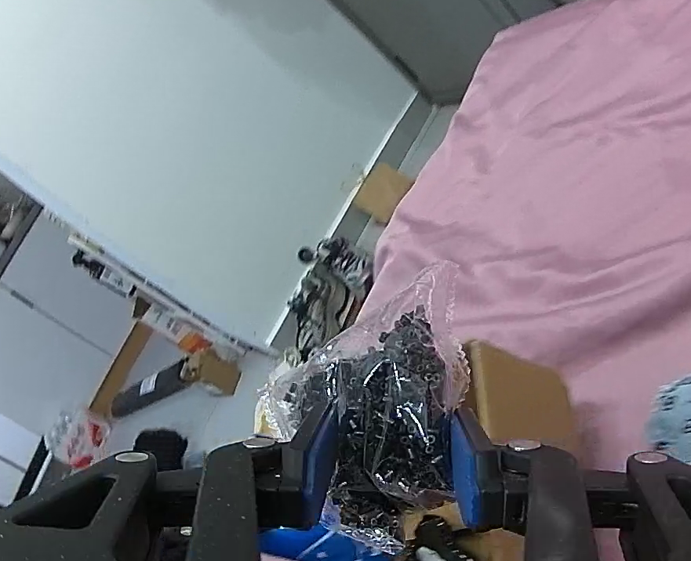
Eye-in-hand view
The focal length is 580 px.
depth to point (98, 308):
94.2 in
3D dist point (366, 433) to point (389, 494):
0.6 in
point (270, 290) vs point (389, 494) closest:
point (389, 494)
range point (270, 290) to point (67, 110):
27.7 in
